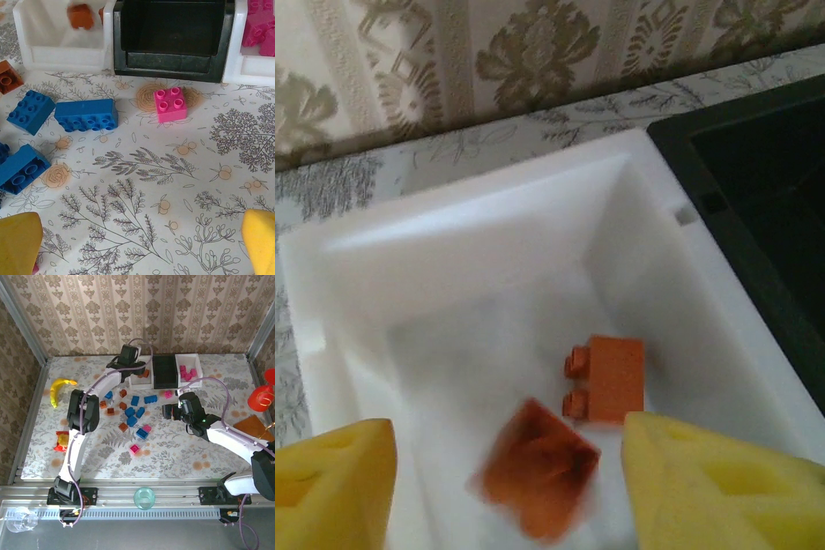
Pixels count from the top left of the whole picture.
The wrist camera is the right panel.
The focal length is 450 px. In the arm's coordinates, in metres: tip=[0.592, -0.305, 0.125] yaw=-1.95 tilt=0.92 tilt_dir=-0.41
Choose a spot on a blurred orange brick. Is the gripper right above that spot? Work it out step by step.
Blurred orange brick: pixel (537, 467)
Where the gripper would land: (501, 462)
Offset right in the image ≈ 0.012 m
Offset up in the image ≈ -0.002 m
Image right, in the arm's axes = (cos(yaw), sin(yaw)) = (cos(-1.95), sin(-1.95)) = (-0.370, -0.929)
Image up, in the arm's axes = (-sin(yaw), cos(yaw)) = (0.929, -0.370)
Move = offset right · image right + offset up · image up = 0.012 · (-0.370, -0.929) + (-0.002) · (0.929, -0.370) = (-0.006, -0.010) m
Target = tip + move = (0.592, -0.305) + (-0.006, -0.010) = (0.586, -0.315) m
Length of the move = √((-0.006)² + (-0.010)²) = 0.012 m
Lined up (within 0.02 m)? 0.012 < 0.02, so yes
